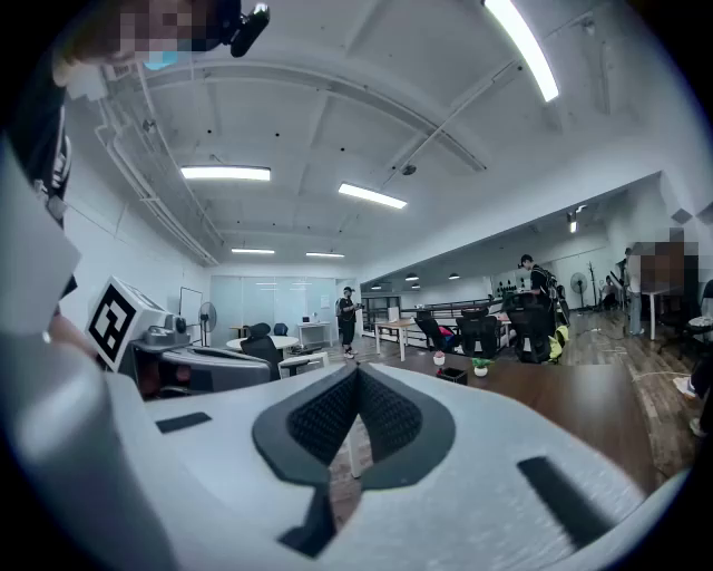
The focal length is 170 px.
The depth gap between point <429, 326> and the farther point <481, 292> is 7.0 ft.
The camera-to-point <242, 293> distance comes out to 16.5 ft.
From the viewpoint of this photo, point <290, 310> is 18.4 ft away.
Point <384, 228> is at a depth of 17.9 ft.
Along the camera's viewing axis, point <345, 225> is 17.3 ft out.
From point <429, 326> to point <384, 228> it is 12.7 ft.
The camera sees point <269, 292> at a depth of 17.9 ft.
